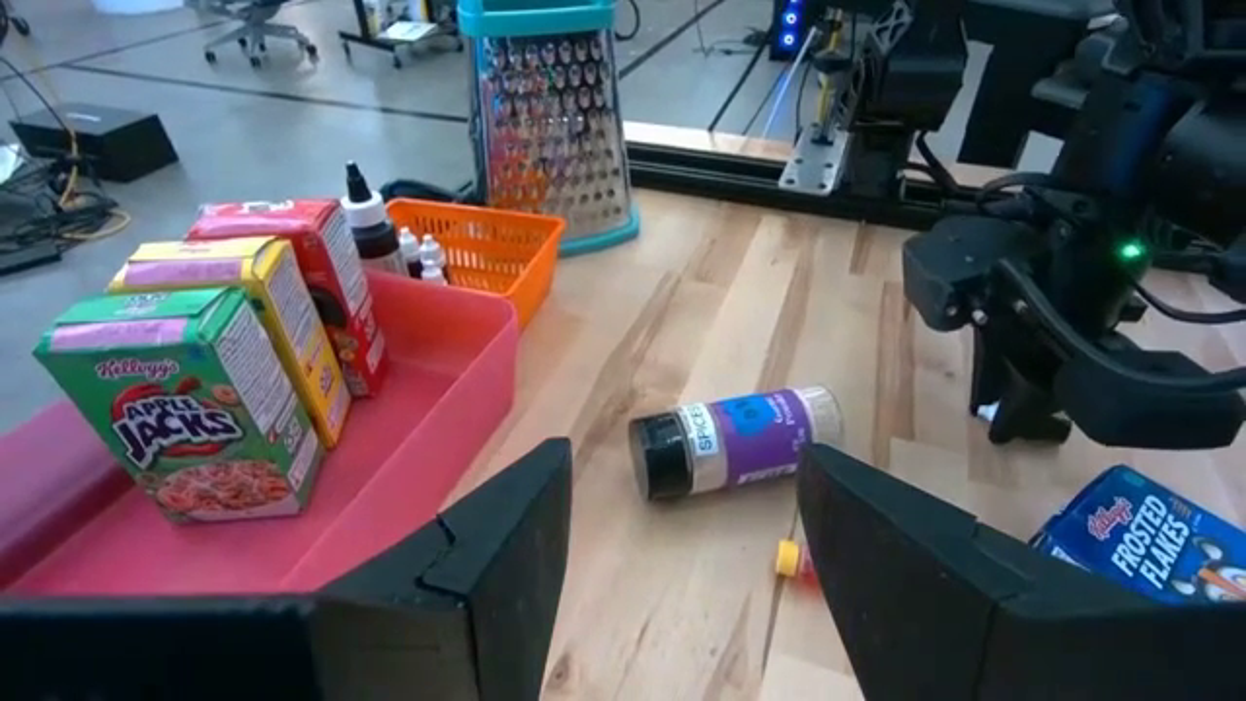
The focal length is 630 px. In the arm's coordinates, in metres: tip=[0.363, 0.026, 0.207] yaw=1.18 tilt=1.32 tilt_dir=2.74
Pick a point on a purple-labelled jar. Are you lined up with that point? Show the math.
Purple-labelled jar: at (736, 439)
Going straight down, the gripper lands: below the image
Gap right in the image ≈ 0.050 m
Gap up in the image ≈ 0.167 m
Image right, in the arm's axes = (cos(yaw), sin(yaw)) = (cos(1.18), sin(1.18)) = (0.381, 0.925)
Image up, in the arm's axes = (-sin(yaw), cos(yaw)) = (-0.925, 0.381)
Move = gap right * image right + gap up * image up = 0.050 * (0.381, 0.925) + 0.167 * (-0.925, 0.381) = (-0.135, 0.110) m
Target = tip + move = (0.363, 0.026) + (-0.135, 0.110) = (0.228, 0.136) m
Length of the move = sqrt((-0.135)^2 + 0.110^2) = 0.174 m
Lined up (within 0.02 m)? 0.174 >= 0.02, so no
